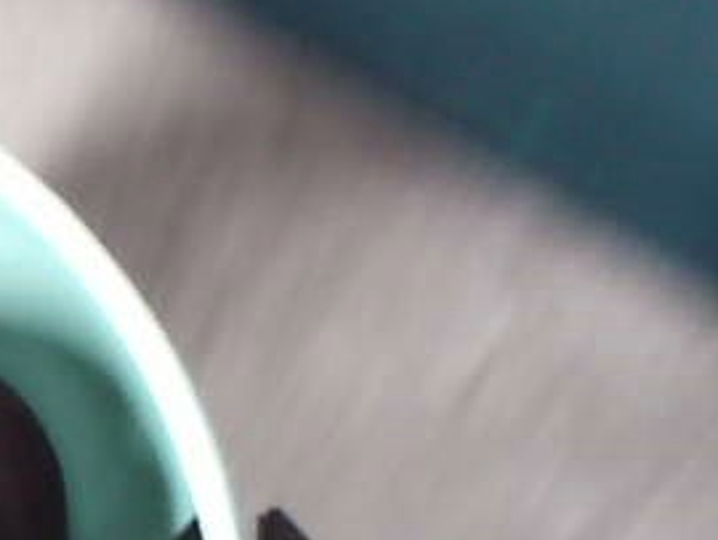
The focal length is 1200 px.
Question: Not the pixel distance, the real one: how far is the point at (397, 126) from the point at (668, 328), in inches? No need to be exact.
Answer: 2 in

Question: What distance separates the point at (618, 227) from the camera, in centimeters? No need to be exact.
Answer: 20 cm

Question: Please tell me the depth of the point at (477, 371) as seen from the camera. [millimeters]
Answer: 200 mm

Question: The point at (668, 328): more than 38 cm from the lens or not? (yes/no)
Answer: no

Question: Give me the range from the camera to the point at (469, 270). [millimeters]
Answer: 202 mm

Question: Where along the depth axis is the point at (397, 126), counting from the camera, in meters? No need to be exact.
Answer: 0.21 m

